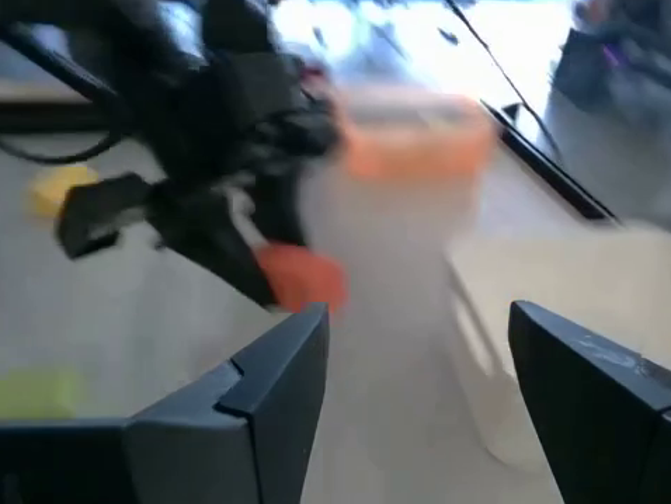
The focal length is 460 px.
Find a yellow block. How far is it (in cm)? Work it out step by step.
Position in the image: (61, 176)
Edges: (31, 209), (83, 164)
Size in the image = √((83 - 31)² + (209 - 164)²) = 69 px
Real size ≈ 6.6 cm
Distance from the camera = focal length × real size / size in the image = 460 × 6.6 / 69 = 44.0 cm
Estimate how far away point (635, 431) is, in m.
0.065
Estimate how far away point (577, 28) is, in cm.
315.0
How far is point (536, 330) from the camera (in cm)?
9.4
